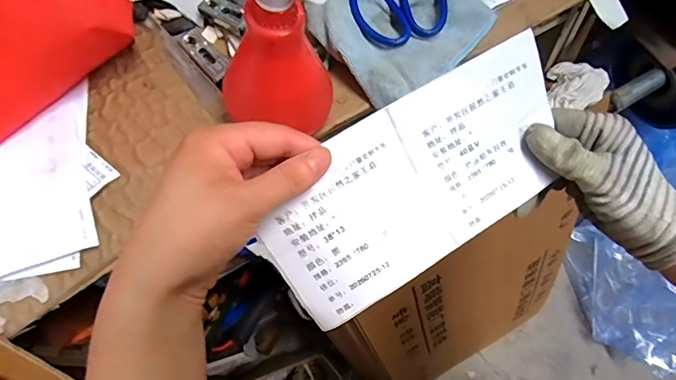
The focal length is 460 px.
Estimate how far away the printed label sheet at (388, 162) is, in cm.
28.4
